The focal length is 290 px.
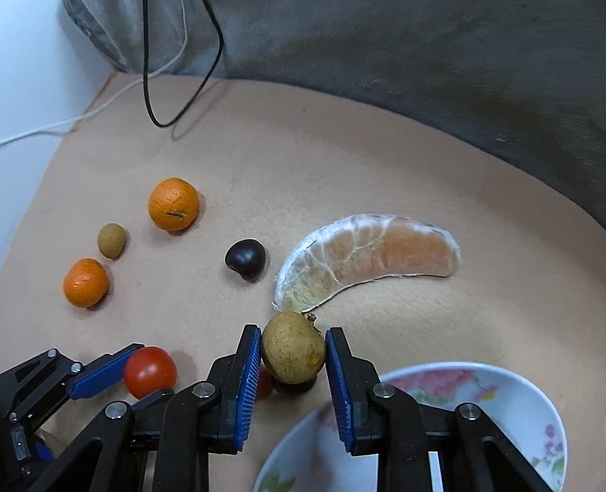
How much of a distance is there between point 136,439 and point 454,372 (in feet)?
0.427

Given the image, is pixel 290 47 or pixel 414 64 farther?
pixel 290 47

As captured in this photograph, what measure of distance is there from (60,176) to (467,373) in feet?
1.399

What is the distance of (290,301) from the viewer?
155 mm

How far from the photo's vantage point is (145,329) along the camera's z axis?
0.176 m

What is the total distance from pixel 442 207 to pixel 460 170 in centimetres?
3.5

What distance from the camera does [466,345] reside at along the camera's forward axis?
14.1 centimetres

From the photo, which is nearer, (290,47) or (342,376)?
(342,376)

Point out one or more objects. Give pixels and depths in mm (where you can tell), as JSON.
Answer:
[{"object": "round brown fruit", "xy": [293, 354], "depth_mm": 103}, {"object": "peeled pomelo segment", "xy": [368, 256], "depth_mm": 155}, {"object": "flowered plate", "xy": [524, 403]}]

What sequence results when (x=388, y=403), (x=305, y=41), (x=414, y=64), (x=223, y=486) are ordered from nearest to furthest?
1. (x=388, y=403)
2. (x=223, y=486)
3. (x=414, y=64)
4. (x=305, y=41)

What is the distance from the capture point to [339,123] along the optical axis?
20.4 cm

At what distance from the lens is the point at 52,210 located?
24.0 cm

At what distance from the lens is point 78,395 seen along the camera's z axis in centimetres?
11.5

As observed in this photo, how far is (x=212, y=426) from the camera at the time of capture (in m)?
0.066

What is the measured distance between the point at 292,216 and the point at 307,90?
4.71 inches

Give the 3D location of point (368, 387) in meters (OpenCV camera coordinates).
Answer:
(0.021, 0.044, 0.082)

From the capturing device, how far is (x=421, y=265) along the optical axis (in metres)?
0.153

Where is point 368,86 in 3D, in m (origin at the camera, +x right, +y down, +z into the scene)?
(0.050, -0.120, 0.191)
